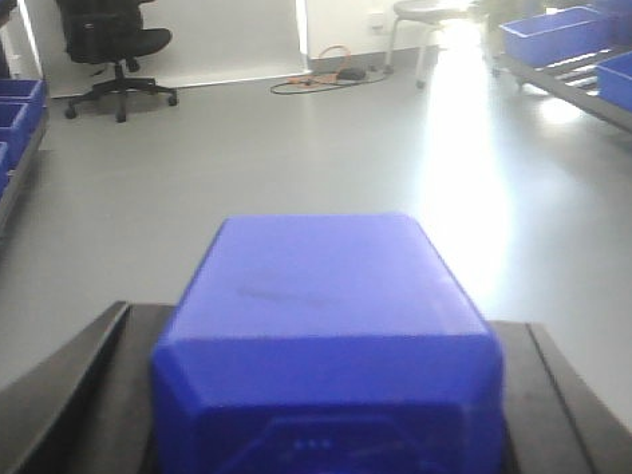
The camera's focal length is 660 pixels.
how far away is the spot at pixel (x=492, y=146) from the camera in this shot
[feet] A rough figure will do. Tell me briefly.
Answer: Close to 9 ft.
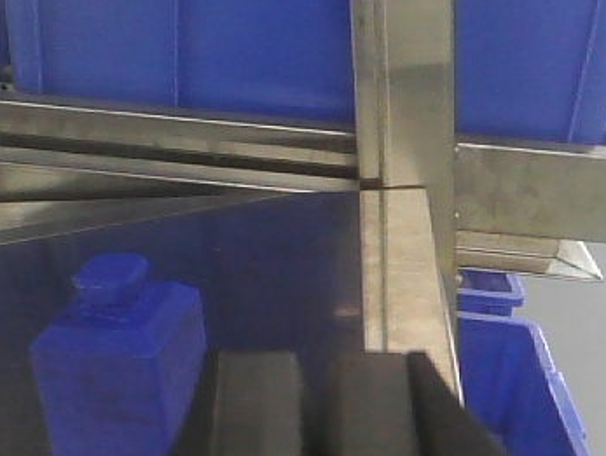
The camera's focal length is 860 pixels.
how far away is the spot at pixel (x=91, y=285) from the camera in this shot
[feet] A rough figure will do. Tell me briefly.
Answer: Close to 1 ft.
